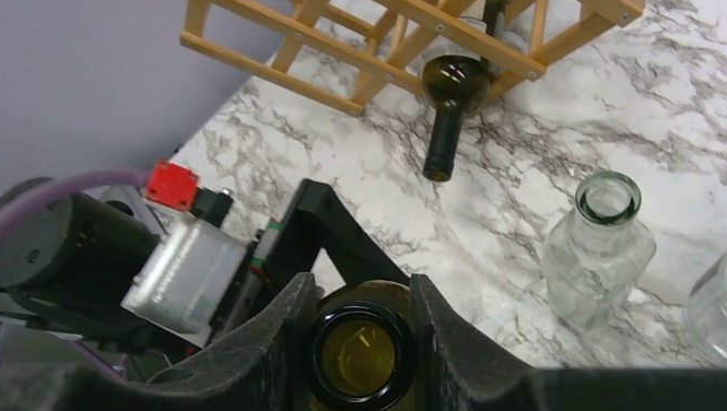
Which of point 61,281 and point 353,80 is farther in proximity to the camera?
point 353,80

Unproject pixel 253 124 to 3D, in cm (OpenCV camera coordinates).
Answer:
(-15.9, -11.7, 69.8)

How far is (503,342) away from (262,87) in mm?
497

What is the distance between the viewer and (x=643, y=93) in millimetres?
500

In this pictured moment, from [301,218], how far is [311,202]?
0.012 m

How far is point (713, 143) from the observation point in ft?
1.490

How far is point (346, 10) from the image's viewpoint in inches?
28.00

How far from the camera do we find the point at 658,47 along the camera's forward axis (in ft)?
1.686

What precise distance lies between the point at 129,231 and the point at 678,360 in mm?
442

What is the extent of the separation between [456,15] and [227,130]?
406 mm

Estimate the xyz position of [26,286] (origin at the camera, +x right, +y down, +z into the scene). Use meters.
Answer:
(-0.158, 0.038, 0.226)

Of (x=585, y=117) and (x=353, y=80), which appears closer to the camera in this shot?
(x=585, y=117)

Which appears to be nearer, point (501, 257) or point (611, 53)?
point (501, 257)

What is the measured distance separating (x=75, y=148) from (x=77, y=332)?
0.473m

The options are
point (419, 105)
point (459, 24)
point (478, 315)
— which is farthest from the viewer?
point (419, 105)

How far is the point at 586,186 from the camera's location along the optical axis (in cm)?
23.1

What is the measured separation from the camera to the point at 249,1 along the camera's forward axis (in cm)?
47.1

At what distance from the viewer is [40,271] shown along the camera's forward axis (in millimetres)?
223

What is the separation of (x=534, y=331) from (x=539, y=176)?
0.167 m

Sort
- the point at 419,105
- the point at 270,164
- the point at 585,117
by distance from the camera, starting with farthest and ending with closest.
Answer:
the point at 270,164
the point at 419,105
the point at 585,117

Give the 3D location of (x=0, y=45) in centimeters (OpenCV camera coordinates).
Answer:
(-41.2, -18.2, 56.0)

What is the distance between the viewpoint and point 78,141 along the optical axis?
0.680 meters

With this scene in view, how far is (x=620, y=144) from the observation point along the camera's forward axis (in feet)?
1.602
